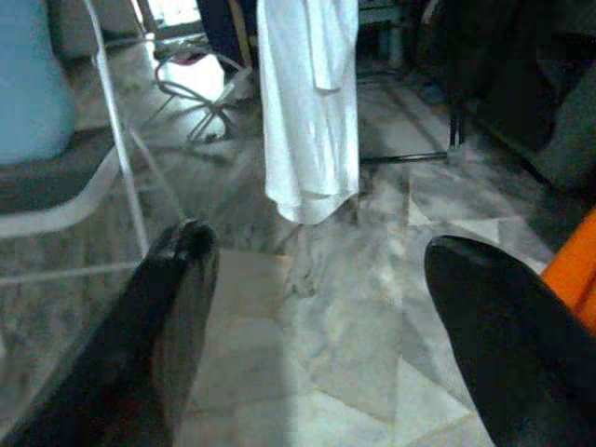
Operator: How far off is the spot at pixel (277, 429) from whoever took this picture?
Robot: 0.726 m.
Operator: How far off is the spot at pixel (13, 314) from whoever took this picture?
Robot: 0.955 m.
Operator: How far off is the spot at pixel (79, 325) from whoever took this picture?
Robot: 0.914 m.
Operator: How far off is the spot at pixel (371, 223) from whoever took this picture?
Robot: 1.095 m.
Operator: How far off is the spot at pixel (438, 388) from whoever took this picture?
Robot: 0.746 m.
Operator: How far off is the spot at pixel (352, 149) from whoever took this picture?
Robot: 0.852 m.
